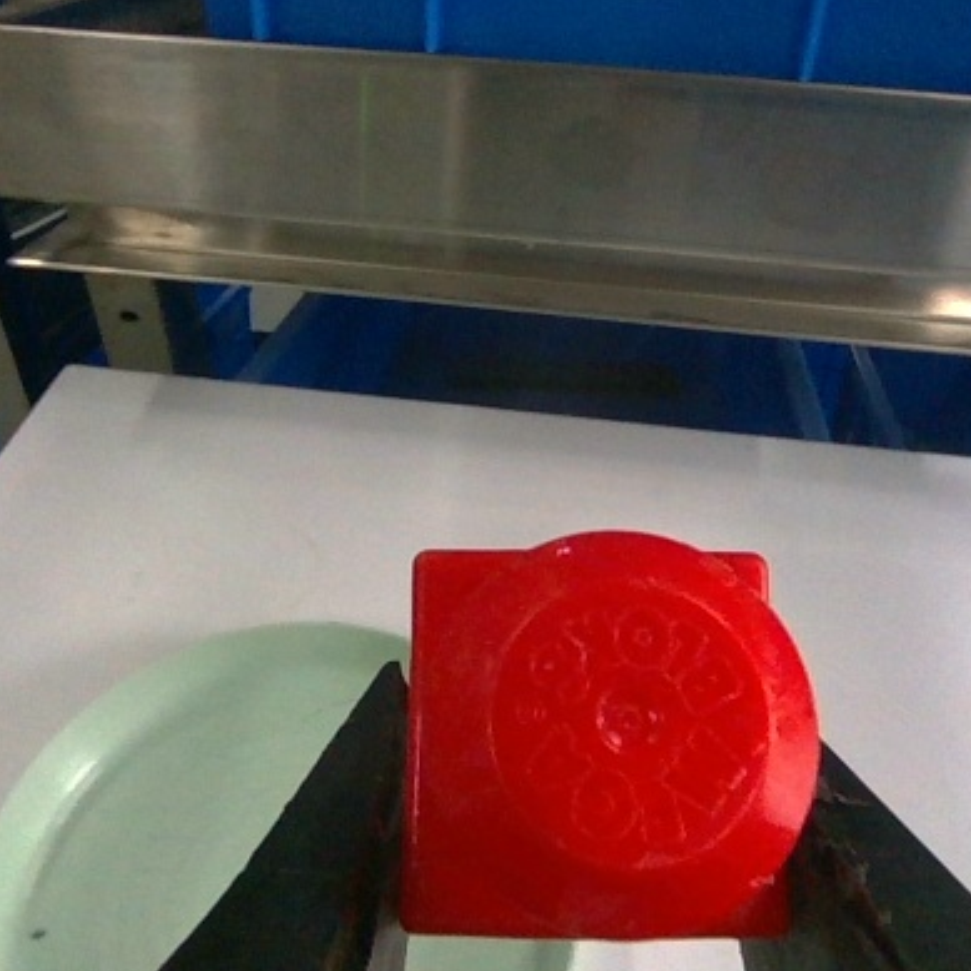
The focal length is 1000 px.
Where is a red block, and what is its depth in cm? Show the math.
Location: (607, 727)
Edges: (406, 731), (818, 740)
Apparent size = √((818 - 406)² + (740 - 731)²) = 412 px
Real size ≈ 3.1 cm
Depth = focal length · real size / apparent size = 1000 · 3.1 / 412 = 7.5 cm
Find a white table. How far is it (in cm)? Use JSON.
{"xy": [288, 502], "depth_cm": 44.5}
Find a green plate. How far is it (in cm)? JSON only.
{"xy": [138, 854], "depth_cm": 31.6}
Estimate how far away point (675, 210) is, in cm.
38.1
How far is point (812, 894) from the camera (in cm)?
7.4
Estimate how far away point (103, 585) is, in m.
0.407
